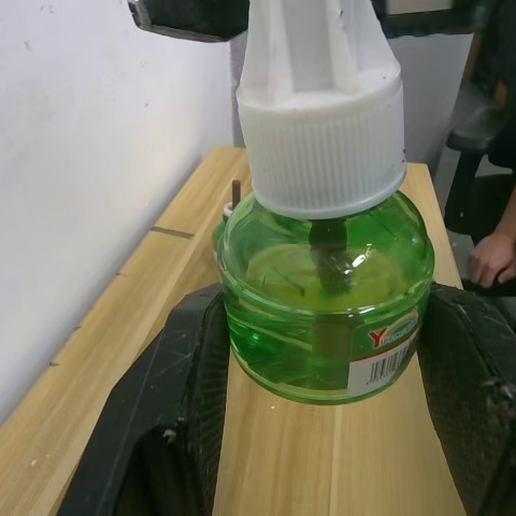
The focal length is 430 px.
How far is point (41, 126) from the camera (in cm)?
26.8
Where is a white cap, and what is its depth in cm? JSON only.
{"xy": [320, 91], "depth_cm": 5.8}
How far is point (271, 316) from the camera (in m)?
0.075
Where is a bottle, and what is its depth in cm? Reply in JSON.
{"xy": [325, 252], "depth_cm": 7.0}
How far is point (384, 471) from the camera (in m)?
0.222
